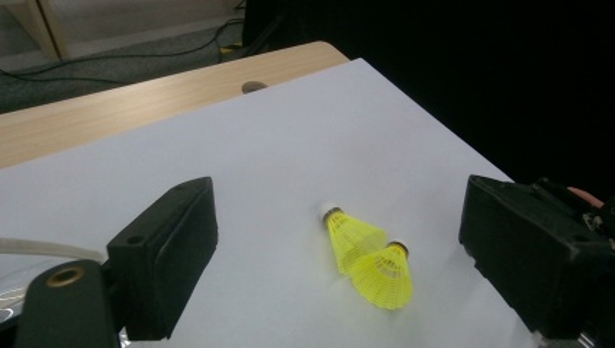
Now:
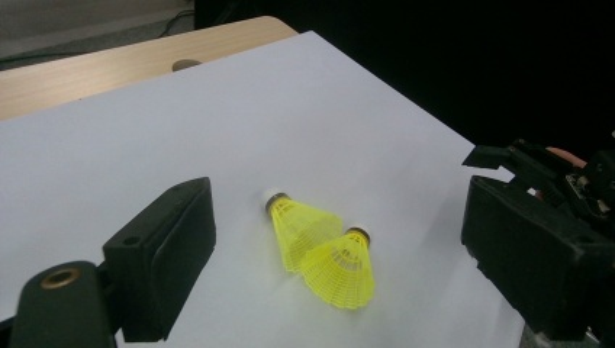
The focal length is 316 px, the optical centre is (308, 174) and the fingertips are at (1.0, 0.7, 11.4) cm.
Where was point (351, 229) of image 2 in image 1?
[392, 243]
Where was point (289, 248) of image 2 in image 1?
[344, 255]
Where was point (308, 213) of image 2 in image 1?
[360, 227]
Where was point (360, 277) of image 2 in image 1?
[398, 284]
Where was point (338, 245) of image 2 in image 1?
[381, 256]
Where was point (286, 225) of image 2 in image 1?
[342, 235]
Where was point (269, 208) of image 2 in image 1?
[326, 219]
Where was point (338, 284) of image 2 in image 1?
[380, 288]
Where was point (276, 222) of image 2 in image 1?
[332, 232]
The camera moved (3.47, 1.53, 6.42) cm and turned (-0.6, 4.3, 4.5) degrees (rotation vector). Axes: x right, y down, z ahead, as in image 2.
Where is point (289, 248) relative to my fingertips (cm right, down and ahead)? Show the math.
Same point in image 1: (344, 255)
Lens distortion: small
With the camera's turn undone = (344, 255) rotated by (0.6, -4.3, -4.5) degrees = (326, 249)
Parallax in x = 326 - 289 = 37 px
Pixels from centre = 326 - 308 = 18 px
Depth = (focal length * move right - pixels from centre * move ahead) / parallax = (316 * 3.47 - 18 * 6.42) / 37 = (1096.52 - 115.56) / 37 = 980.96 / 37 = 26.5 cm
Right of the camera = (x - centre x) * depth / focal length = (289 - 308) * 26.5 / 316 = -1.6 cm
Down from the camera = (y - centre y) * depth / focal length = (248 - 174) * 26.5 / 316 = 6.2 cm
Offset = (right, down, depth) - fingertips = (-1.6, 6.2, 26.5) - (1.0, 0.7, 11.4) = (-2.6, 5.5, 15.1) cm
Would the fingertips close on that exact spot? no
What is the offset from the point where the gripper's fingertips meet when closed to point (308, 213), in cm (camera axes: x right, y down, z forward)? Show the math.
Same point in image 1: (360, 227)
Lens distortion: small
With the camera's turn undone = (360, 227) rotated by (0.6, -4.3, -4.5) degrees = (340, 220)
Parallax in x = 340 - 308 = 32 px
Pixels from centre = 340 - 308 = 32 px
Depth = (focal length * move right - pixels from centre * move ahead) / parallax = (316 * 3.47 - 32 * 6.42) / 32 = (1096.52 - 205.44) / 32 = 891.08 / 32 = 27.8 cm
Right of the camera = (x - centre x) * depth / focal length = (308 - 308) * 27.8 / 316 = 0.0 cm
Down from the camera = (y - centre y) * depth / focal length = (213 - 174) * 27.8 / 316 = 3.4 cm
Offset = (right, down, depth) - fingertips = (0.0, 3.4, 27.8) - (1.0, 0.7, 11.4) = (-1.0, 2.7, 16.4) cm
Would the fingertips close on that exact spot? no
